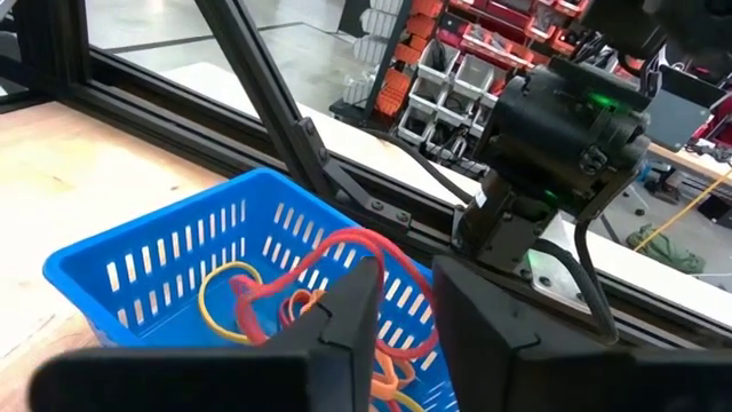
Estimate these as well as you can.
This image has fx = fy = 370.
**Which direction, up or down in its own view, must the hand go to point right at the blue basket at (130, 272)?**
down

**Would the gripper still be short of the blue basket at (130, 272) after advancing 2.3 inches in the direction it points? Return a boolean.**
false

**Am I to the right of the blue basket at (130, 272), meaning I should slide left? Return a boolean.**
true

